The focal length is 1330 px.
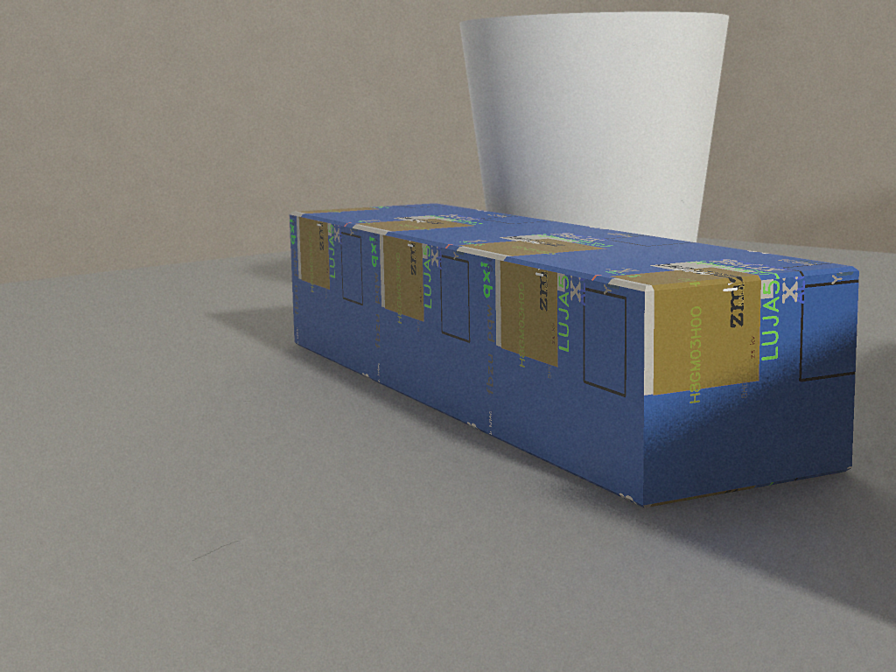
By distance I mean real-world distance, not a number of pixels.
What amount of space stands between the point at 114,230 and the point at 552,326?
8.931 ft

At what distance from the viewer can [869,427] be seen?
10.85 inches

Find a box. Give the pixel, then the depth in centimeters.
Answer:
[591, 342], 23.4 centimeters

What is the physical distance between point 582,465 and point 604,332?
0.087 feet

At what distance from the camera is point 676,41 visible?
350 millimetres

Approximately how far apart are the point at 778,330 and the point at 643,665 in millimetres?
86

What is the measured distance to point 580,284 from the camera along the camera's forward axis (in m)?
0.235

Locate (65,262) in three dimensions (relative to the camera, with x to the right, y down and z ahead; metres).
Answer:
(-0.818, -0.156, 2.845)

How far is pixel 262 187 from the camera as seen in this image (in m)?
2.914

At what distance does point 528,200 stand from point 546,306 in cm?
12.2

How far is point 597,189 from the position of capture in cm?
35.6

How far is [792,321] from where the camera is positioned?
0.232 m

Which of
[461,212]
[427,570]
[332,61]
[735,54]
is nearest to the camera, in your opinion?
[427,570]

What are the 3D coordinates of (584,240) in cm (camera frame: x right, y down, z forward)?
(2.9, -2.1, 28.7)

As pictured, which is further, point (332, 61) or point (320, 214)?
point (332, 61)

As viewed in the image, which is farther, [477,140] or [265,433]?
[477,140]

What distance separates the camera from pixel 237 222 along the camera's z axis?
2.914 meters

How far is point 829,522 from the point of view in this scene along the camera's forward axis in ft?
0.708
